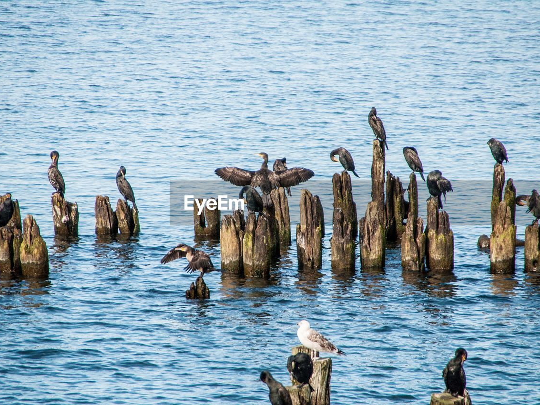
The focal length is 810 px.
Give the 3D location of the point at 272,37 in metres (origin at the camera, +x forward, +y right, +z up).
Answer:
(77.88, 0.27, 15.84)

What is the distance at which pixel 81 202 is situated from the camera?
97.4 ft

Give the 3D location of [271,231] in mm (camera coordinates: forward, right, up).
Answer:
(20111, 35, -716)

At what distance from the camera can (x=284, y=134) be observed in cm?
4551

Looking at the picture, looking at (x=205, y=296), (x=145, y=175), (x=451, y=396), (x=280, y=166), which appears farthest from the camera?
(x=145, y=175)

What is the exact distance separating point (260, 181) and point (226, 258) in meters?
2.57

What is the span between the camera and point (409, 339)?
16.2m

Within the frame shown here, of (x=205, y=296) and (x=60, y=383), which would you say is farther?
(x=205, y=296)

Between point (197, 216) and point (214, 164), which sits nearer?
point (197, 216)

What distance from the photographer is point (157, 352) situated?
15.5 metres

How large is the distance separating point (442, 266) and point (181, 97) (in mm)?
40906

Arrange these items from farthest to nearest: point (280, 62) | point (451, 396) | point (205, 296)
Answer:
point (280, 62) → point (205, 296) → point (451, 396)

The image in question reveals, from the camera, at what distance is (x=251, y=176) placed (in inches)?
841

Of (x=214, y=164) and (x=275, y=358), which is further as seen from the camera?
(x=214, y=164)

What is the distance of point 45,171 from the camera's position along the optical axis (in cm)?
3555

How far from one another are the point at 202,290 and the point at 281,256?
13.3ft

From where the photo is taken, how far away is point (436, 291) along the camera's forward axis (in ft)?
61.6

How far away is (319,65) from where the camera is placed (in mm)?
67236

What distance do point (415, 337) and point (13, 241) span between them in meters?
9.71

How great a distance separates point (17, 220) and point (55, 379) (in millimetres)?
8124

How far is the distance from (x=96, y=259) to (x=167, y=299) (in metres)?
3.86

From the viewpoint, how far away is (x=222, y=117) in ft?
169

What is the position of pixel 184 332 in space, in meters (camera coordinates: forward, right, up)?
(16.34, -1.73, -2.63)
